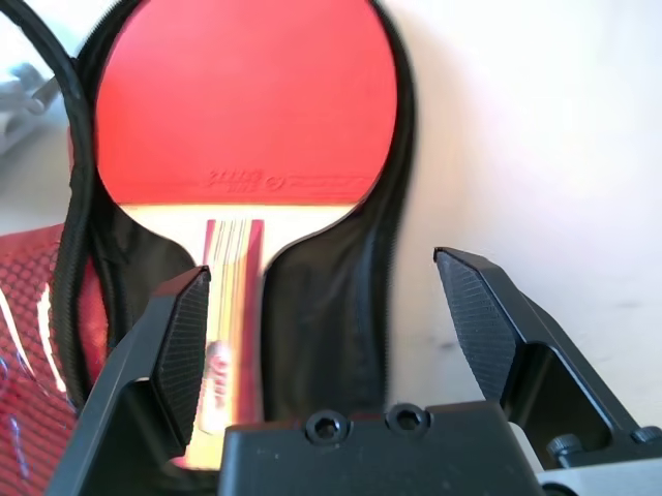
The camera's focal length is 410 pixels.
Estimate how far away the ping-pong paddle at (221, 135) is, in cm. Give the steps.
Real span ≈ 14.1 cm
Endpoints: (97, 135), (392, 135)
Span in pixels = 392 - 97 = 295 px
Distance from the camera = focal length · real span / span in pixels = 410 · 14.1 / 295 = 19.6 cm
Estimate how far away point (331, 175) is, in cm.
18.3
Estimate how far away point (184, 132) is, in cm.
19.3
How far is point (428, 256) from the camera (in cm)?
19.4
